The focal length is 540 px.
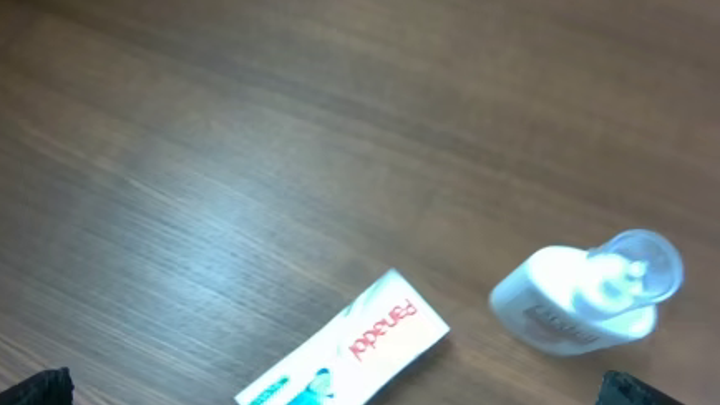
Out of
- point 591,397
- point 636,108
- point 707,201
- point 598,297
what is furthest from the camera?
point 636,108

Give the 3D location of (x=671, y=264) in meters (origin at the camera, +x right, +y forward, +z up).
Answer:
(0.122, 0.214, -0.024)

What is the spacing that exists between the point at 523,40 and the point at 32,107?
388 mm

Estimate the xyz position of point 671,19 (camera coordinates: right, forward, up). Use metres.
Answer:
(0.247, 0.436, 0.146)

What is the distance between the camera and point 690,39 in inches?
16.87

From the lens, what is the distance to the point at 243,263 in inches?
14.17

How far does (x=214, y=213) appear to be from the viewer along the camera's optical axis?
0.37m

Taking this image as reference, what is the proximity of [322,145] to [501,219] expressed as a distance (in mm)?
137

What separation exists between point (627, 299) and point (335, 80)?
0.27 meters

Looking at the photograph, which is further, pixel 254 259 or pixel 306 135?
pixel 306 135

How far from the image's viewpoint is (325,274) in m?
0.36

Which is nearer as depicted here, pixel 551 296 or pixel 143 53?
pixel 551 296

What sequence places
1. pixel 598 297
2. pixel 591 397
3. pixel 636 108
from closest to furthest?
pixel 598 297, pixel 591 397, pixel 636 108

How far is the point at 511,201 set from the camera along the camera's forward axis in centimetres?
37.6

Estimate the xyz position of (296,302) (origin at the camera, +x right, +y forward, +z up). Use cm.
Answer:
(-4.2, 34.9, -6.5)

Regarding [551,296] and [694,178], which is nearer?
[551,296]

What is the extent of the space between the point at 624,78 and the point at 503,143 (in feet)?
0.37

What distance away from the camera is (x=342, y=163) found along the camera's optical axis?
15.29 inches

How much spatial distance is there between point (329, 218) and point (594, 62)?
0.784ft

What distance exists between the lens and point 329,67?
0.42 metres

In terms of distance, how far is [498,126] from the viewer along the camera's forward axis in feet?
1.31

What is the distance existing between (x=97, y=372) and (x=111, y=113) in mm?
192

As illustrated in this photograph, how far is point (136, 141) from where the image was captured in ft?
1.30
